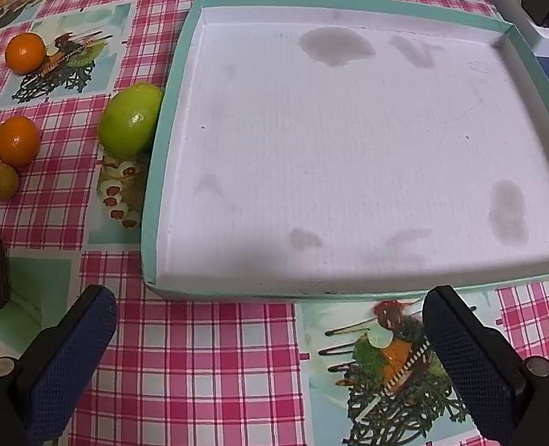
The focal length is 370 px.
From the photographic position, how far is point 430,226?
0.684ft

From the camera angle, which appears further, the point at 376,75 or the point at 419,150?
the point at 376,75

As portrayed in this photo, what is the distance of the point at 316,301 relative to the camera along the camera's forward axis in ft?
0.609

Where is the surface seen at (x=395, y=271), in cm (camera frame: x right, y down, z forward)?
(6.7, 2.8, 19.8)

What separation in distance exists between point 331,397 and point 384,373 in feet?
0.099

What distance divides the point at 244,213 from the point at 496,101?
8.74 inches

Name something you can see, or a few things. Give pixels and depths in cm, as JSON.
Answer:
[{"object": "worktop", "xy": [209, 372], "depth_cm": 17.4}]

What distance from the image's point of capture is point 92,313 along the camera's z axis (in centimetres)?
8.8

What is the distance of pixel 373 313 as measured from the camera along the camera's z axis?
7.51 inches

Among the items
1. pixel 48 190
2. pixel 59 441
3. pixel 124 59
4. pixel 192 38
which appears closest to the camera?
pixel 59 441

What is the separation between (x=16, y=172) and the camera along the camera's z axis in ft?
0.714

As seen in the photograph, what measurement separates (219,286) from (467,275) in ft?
0.471

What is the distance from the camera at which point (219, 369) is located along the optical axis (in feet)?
0.575

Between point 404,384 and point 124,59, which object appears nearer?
point 404,384

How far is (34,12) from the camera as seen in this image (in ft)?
0.951

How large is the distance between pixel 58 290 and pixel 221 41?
216 millimetres

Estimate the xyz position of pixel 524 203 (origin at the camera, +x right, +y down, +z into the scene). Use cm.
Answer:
(17.5, -0.9, 21.6)

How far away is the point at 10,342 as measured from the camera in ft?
0.557
